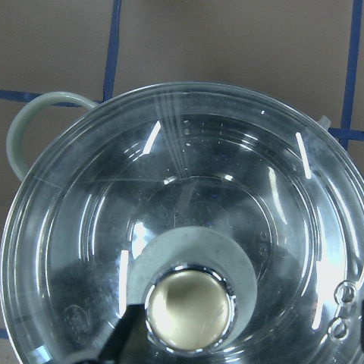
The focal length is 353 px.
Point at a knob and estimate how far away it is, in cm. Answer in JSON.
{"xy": [189, 306], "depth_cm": 16.1}
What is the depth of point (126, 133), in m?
0.231
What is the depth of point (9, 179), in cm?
34.9
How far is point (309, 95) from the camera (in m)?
0.359
